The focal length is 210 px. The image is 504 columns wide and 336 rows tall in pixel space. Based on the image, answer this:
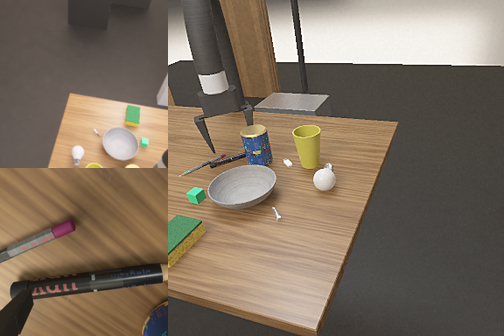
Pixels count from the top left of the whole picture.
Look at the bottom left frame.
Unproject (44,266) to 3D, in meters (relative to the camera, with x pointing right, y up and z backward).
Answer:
(-0.031, -0.011, -0.169)

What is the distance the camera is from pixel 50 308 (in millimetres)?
187

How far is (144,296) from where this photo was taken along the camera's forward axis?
175mm

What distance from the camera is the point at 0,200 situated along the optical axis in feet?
0.490

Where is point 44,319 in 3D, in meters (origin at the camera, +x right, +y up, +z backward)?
(-0.035, -0.060, -0.192)

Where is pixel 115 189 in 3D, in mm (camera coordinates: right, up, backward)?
(21, 42, -140)

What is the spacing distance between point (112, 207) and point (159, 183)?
0.035m

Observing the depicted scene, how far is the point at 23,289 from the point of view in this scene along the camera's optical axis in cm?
16.3

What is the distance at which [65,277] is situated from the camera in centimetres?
16.2

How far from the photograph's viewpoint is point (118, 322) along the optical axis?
189 mm

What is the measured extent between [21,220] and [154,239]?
9.7cm

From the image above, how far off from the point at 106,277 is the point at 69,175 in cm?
7.4

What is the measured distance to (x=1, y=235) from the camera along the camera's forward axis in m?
0.160

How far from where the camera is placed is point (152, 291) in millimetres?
173

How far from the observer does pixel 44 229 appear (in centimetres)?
15.6
